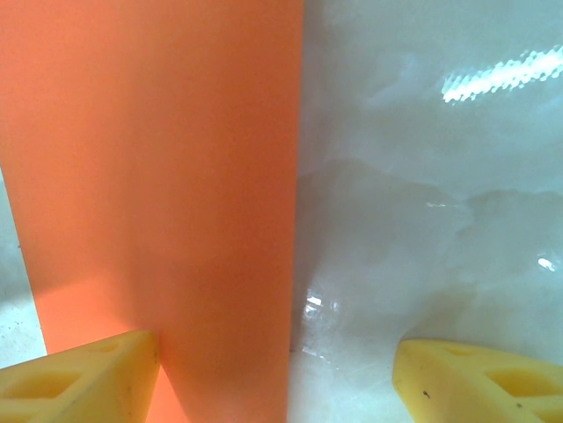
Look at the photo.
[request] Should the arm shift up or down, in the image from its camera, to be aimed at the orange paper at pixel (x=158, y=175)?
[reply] That's a move up.
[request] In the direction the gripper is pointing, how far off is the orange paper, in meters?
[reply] 0.007 m from the fingertips.
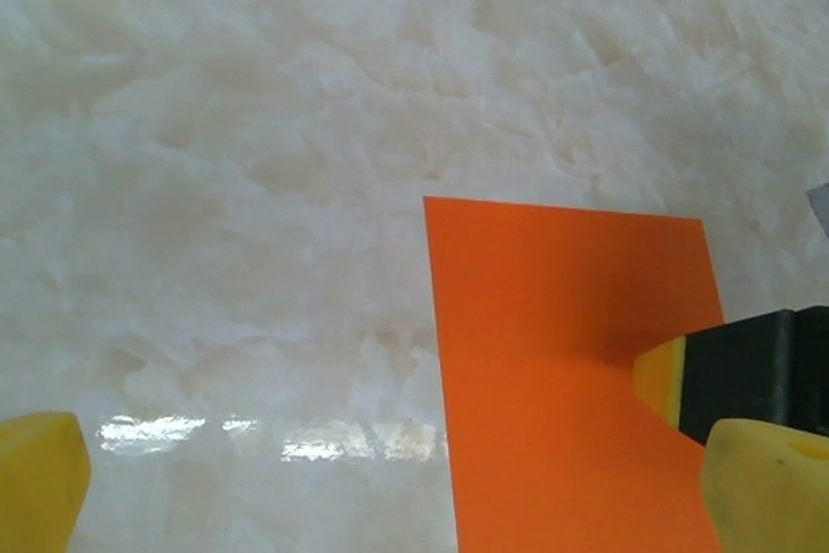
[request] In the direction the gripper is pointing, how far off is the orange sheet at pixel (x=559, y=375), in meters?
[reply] 0.151 m from the fingertips.
